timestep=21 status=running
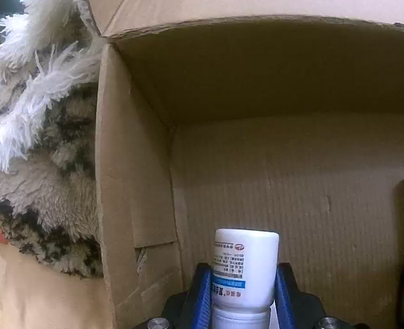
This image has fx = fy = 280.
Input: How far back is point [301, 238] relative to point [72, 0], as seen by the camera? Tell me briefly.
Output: About 37 mm further away.
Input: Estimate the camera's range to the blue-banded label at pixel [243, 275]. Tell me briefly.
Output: 99 mm, roughly.
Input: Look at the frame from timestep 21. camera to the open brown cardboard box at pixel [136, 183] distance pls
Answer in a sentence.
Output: The camera is 123 mm from the open brown cardboard box at pixel [136, 183].
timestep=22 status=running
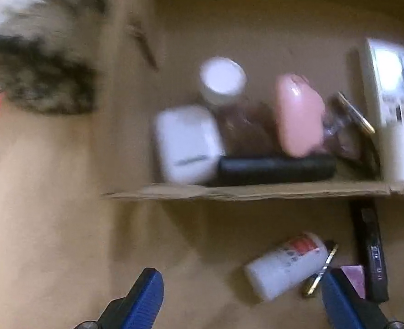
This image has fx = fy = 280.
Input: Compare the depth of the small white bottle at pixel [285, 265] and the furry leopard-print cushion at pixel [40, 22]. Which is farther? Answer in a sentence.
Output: The furry leopard-print cushion is further.
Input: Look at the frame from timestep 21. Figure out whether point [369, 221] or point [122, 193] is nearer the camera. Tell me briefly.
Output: point [122, 193]
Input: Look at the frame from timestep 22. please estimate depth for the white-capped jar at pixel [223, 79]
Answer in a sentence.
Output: Its depth is about 165 mm.
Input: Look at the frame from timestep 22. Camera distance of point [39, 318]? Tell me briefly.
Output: Somewhere near 156 mm.
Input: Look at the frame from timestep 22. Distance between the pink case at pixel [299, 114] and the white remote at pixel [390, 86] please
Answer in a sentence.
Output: It's about 97 mm.
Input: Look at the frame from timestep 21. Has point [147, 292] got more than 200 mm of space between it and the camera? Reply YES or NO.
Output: NO
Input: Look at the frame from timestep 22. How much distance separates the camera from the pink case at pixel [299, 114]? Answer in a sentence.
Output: I'd say 172 mm.
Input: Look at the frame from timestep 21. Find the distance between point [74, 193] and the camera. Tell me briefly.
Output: 168 mm from the camera.
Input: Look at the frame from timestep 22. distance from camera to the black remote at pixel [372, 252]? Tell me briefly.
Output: 166 mm or so.
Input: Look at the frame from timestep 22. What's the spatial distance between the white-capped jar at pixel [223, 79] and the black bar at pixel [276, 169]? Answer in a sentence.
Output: It comes to 65 mm.
